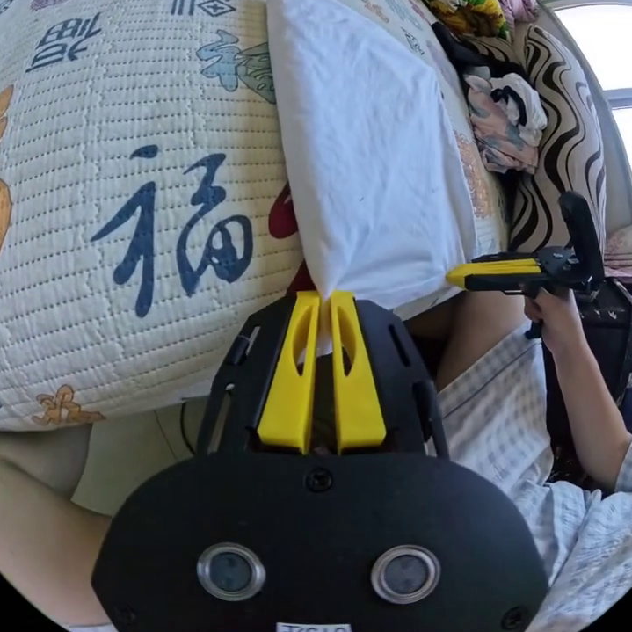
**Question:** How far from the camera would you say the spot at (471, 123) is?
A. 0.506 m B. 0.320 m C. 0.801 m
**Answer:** B

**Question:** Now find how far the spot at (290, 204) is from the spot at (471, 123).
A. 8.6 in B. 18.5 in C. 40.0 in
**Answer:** B

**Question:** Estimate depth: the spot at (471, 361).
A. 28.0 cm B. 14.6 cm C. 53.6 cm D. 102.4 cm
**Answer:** A

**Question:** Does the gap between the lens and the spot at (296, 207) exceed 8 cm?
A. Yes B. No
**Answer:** A

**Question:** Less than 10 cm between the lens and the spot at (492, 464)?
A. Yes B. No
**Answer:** B

